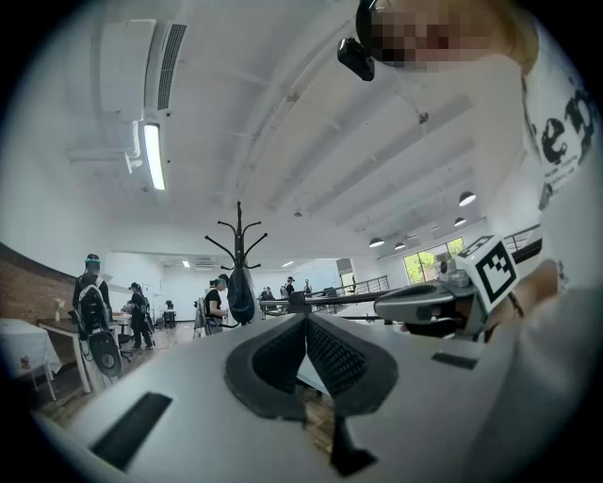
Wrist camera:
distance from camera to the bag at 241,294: 2.2 feet
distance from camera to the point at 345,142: 7.8 feet
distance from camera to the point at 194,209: 9.5 feet
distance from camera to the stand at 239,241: 2.8 feet
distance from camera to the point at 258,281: 15.8 feet
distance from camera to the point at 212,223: 10.3 feet
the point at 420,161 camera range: 8.8 feet
